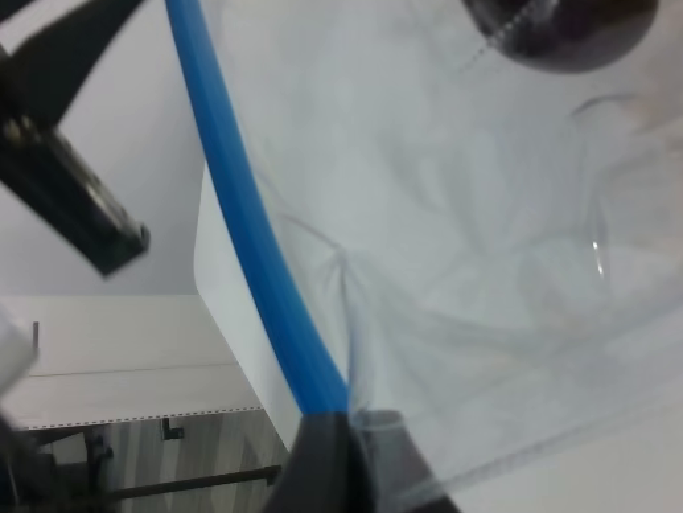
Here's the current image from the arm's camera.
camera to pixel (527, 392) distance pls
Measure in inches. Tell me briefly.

The camera is separated from pixel (527, 392) by 12.2 inches.

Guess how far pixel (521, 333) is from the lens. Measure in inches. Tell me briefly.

Pixel (521, 333) is at a depth of 12.4 inches.

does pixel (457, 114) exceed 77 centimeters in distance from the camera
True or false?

False.

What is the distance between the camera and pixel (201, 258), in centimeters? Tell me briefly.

From the lens, pixel (201, 258) is about 76.9 centimeters away.

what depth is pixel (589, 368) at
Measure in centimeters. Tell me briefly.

In camera coordinates, pixel (589, 368) has a depth of 28.7 centimeters.

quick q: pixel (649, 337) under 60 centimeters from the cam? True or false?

True.

